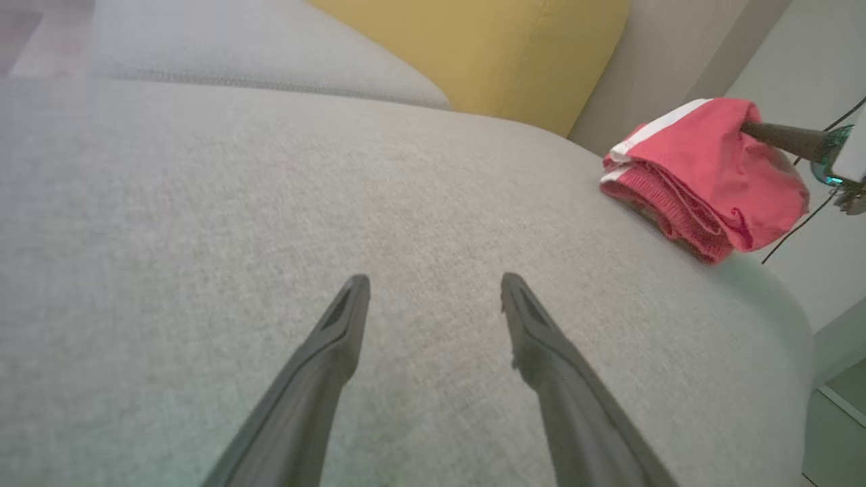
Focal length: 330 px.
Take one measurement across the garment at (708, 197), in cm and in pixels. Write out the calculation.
Physical size ~ 15.1 cm
Edge pixels: (659, 117), (743, 252)
Size in the image = sqrt((743 - 659)**2 + (252 - 117)**2) = 159 px
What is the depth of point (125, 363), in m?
0.090
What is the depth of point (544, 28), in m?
0.590
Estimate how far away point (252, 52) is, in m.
0.453
